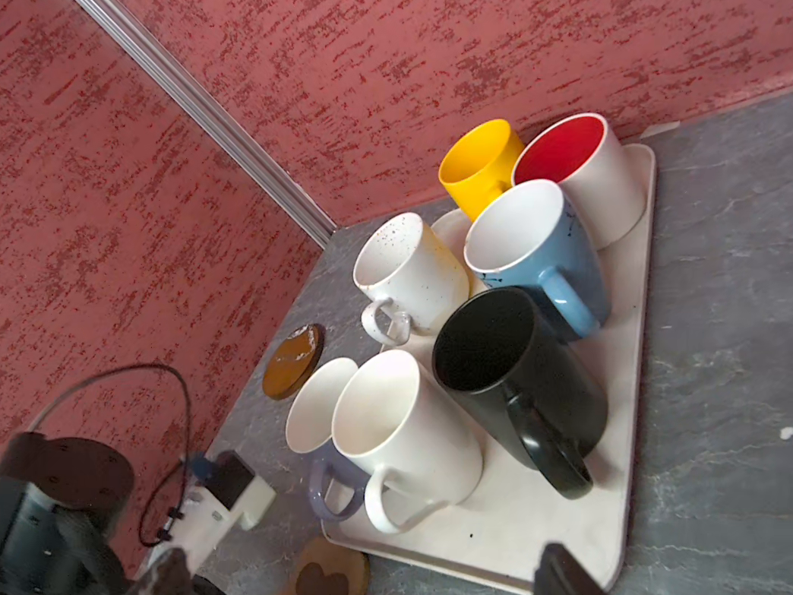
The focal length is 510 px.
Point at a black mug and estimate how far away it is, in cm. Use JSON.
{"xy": [548, 402], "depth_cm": 31.3}
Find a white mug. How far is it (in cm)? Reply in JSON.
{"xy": [401, 430], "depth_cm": 32.8}
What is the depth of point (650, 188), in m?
0.43
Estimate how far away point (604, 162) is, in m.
0.40
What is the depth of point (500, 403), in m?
0.31
